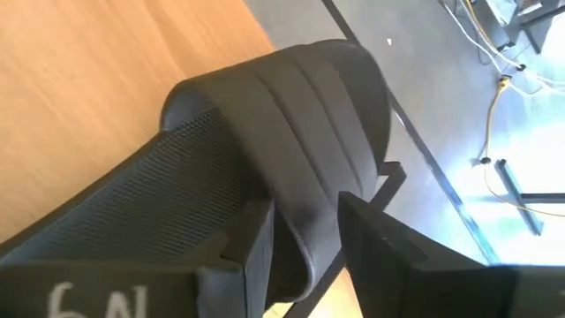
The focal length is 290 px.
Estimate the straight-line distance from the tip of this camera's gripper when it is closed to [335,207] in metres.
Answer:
0.020

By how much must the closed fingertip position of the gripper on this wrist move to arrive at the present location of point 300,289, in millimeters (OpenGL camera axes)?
(-2, -38, -14)

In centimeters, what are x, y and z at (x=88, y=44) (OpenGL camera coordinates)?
(-9.1, 5.4, -13.5)

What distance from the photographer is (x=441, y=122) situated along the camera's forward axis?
7.119 feet

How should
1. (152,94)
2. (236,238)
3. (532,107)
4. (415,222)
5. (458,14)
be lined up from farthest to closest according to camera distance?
(532,107) → (458,14) → (415,222) → (152,94) → (236,238)

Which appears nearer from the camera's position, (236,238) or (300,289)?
(236,238)

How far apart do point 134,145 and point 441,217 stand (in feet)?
7.653

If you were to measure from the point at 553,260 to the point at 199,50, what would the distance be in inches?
157.88

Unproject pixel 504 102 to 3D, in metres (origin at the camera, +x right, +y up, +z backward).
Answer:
(2.131, 0.527, -2.697)

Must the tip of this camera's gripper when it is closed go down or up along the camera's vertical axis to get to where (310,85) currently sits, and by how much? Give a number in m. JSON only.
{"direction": "up", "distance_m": 0.051}

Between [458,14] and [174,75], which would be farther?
[458,14]

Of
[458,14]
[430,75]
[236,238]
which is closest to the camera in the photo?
[236,238]

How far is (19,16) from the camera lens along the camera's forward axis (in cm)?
12.3

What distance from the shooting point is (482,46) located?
2602mm

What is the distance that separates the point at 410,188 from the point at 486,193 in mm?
1003

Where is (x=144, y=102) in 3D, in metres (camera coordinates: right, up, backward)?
(-0.069, 0.028, -0.144)

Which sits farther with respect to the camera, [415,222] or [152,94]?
[415,222]

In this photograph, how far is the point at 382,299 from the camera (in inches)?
2.73

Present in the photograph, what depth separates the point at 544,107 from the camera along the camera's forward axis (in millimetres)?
3114

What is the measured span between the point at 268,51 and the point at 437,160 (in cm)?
223.3

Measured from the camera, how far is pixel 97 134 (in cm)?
13.2

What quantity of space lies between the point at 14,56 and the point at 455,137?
8.493 ft

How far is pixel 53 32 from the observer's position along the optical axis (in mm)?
128

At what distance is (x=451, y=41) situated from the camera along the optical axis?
2363 millimetres

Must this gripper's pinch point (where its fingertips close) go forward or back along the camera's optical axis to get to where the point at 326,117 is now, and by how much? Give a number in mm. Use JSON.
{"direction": "forward", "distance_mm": 19}

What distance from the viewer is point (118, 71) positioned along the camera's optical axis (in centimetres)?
14.0

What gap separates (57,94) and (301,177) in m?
0.114
